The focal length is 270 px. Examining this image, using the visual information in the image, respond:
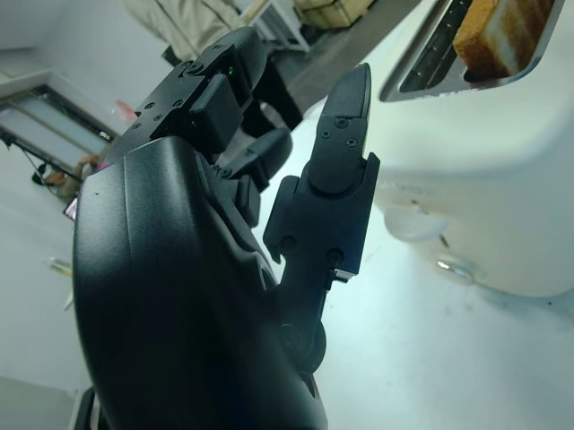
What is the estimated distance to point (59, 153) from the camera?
3.10m

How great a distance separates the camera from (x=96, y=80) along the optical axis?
3464 millimetres

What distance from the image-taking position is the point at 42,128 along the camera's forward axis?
10.113ft

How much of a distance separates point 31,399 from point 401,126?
2699 mm

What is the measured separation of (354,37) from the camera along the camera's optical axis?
251.4cm

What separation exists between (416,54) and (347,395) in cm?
29.1

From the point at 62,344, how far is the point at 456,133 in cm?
279.2

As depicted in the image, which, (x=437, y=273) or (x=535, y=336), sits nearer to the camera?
(x=535, y=336)

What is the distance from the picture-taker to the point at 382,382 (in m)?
0.23

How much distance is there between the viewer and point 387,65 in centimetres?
19.7

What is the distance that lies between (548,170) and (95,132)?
4.51 m

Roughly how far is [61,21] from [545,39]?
461.2 centimetres

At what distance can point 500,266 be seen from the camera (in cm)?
16.7

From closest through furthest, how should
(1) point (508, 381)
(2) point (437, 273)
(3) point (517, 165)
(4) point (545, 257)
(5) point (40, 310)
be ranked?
(3) point (517, 165)
(4) point (545, 257)
(1) point (508, 381)
(2) point (437, 273)
(5) point (40, 310)

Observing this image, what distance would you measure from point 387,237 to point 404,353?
115 millimetres

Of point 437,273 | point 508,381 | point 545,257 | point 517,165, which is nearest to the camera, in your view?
point 517,165

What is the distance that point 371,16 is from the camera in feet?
8.21

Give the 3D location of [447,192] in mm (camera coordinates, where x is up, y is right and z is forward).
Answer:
(8, 81, 128)

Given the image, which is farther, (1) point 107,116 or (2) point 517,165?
(1) point 107,116

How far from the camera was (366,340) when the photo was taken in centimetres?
25.7

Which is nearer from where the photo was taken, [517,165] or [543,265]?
[517,165]

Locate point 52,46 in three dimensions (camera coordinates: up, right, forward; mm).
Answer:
(2038, -2862, 3262)

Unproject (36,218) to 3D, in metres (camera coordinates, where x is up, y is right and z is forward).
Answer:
(-0.087, -2.120, 2.288)
